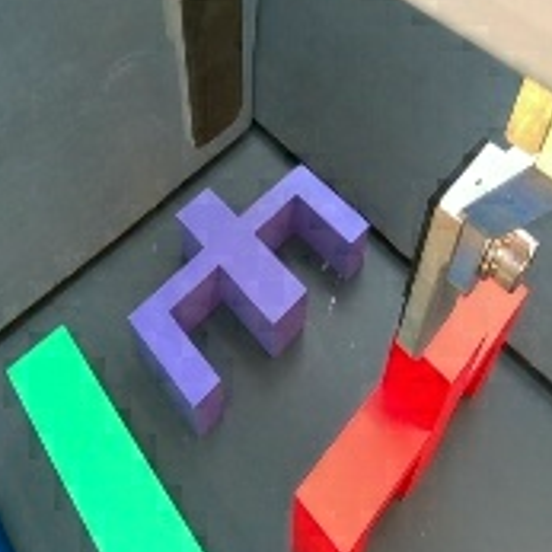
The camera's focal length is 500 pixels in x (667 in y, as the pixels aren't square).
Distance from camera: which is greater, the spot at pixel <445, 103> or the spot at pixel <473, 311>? The spot at pixel <445, 103>
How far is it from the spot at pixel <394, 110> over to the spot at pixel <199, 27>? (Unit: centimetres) 26.5 cm
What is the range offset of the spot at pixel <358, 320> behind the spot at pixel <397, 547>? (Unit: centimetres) 7.4 cm
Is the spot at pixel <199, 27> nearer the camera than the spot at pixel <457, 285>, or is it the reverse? The spot at pixel <457, 285>
